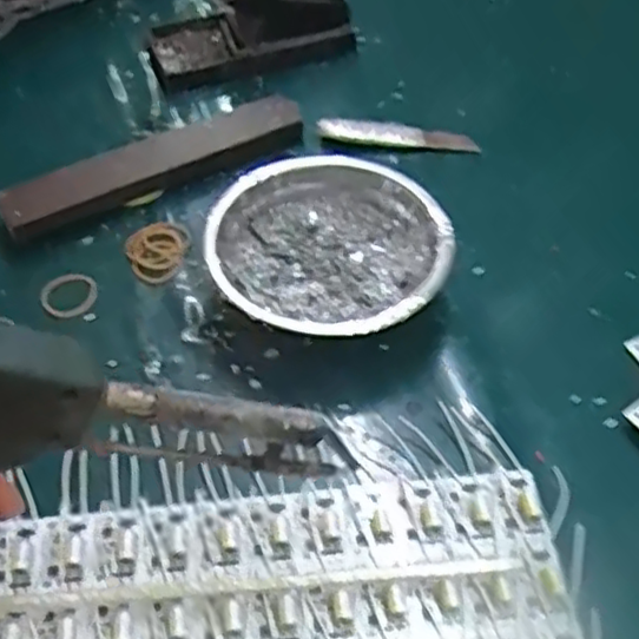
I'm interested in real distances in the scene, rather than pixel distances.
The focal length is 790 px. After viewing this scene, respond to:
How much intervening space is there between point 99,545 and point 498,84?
415 mm

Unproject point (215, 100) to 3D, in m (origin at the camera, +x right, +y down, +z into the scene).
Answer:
(-0.073, -0.153, 0.549)

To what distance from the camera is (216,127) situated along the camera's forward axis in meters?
0.496

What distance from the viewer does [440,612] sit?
33.2 cm

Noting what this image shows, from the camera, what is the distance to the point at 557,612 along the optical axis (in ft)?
1.094

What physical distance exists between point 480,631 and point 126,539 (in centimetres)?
15.5

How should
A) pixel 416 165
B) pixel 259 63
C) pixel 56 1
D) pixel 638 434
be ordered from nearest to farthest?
pixel 638 434 → pixel 416 165 → pixel 259 63 → pixel 56 1

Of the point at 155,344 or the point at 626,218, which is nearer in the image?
the point at 155,344

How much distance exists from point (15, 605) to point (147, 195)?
25.0cm

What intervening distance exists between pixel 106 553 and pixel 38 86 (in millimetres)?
460

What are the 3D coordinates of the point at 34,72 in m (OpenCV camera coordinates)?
(-0.237, -0.206, 0.647)

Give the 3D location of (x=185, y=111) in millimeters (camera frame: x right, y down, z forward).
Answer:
(-93, -145, 546)

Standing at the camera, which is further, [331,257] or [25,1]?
[25,1]

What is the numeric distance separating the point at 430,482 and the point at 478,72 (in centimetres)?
33.3

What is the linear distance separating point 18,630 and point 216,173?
0.286 metres

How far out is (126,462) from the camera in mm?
364

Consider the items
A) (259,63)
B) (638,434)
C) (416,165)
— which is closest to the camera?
(638,434)

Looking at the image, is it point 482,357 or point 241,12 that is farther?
point 241,12

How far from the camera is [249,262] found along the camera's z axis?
440mm

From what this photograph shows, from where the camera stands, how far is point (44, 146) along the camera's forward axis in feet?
2.512

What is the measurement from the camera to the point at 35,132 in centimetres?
73.9

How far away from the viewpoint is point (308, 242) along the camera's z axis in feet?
1.500

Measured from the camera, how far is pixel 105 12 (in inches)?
24.92
